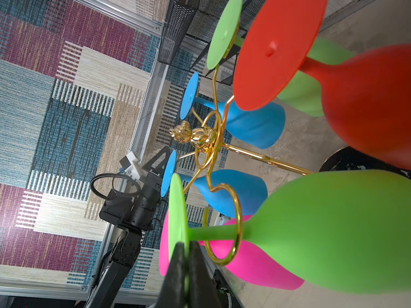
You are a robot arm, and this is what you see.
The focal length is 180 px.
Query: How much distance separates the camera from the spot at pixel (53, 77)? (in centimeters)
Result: 60.6 centimetres
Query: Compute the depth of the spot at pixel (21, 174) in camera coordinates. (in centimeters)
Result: 59.5 centimetres
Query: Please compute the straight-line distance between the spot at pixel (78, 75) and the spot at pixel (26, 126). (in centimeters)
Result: 25.1 centimetres
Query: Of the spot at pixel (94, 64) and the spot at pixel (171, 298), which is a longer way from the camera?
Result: the spot at pixel (94, 64)
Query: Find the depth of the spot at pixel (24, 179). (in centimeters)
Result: 60.0 centimetres
